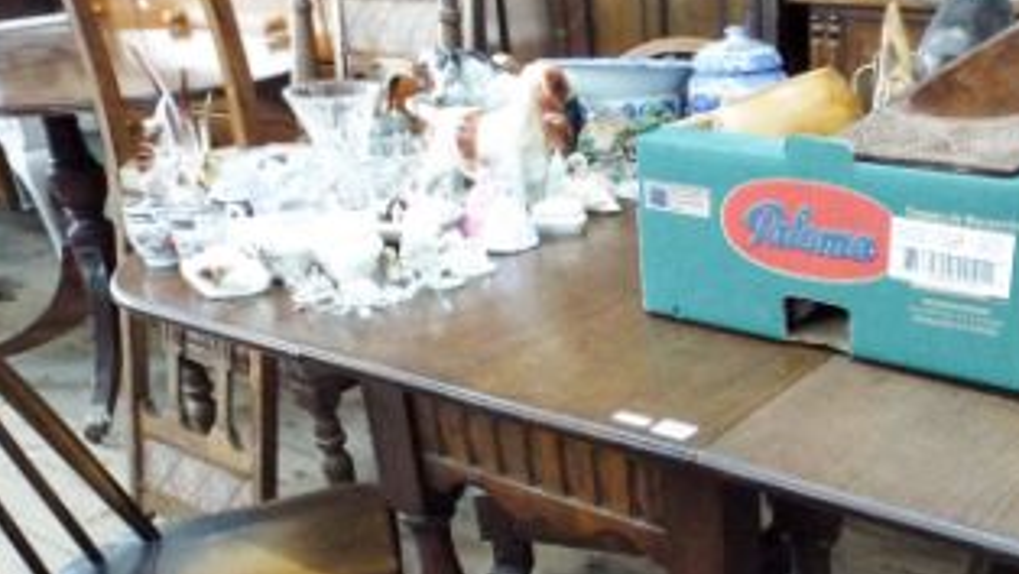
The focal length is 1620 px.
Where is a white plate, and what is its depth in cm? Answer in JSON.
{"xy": [225, 274], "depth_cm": 161.3}
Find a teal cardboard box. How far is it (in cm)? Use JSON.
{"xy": [929, 248], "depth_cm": 137.1}
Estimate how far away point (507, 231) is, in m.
1.733
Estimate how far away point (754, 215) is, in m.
1.447
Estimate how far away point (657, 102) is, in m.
1.967
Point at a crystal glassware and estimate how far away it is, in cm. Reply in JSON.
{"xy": [339, 131], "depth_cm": 178.3}
